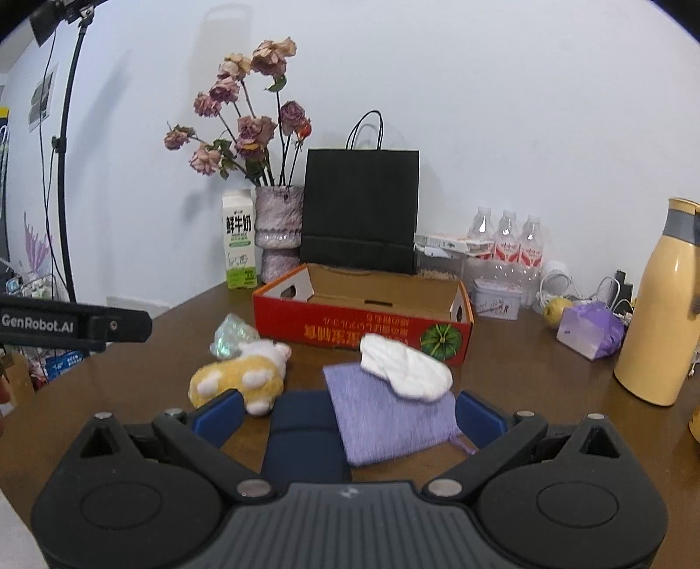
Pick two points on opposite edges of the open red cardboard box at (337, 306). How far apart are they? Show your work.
True size ≈ 33.3 cm
Opposite edges: (253, 293), (474, 327)
Size in pixels = √((474 - 253)² + (327 - 293)²) = 224 px
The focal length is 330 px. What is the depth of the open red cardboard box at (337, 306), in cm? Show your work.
Depth = focal length · true size / size in pixels = 330 · 33.3 / 224 = 49.1 cm
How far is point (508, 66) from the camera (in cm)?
54.9
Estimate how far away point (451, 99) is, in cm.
62.4
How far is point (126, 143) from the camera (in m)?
0.855
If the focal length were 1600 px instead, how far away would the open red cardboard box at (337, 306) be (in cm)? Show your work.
Depth = focal length · true size / size in pixels = 1600 · 33.3 / 224 = 237.9 cm
